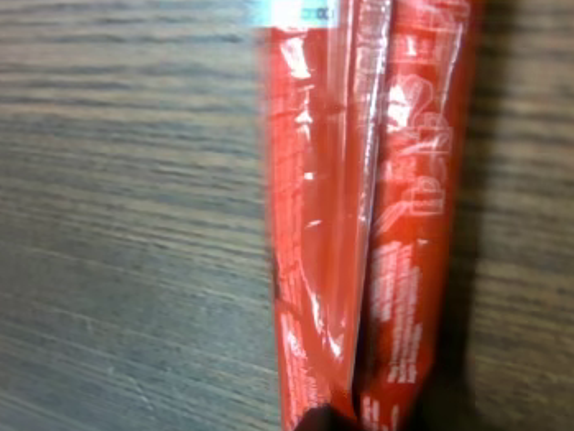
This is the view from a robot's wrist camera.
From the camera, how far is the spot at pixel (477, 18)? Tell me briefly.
Close to 6.8 centimetres.
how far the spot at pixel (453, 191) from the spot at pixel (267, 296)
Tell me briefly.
Just about 4.4 centimetres.
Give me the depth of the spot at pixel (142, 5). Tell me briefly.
About 10.0 centimetres.
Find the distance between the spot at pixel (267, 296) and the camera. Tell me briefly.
Roughly 10.3 centimetres.
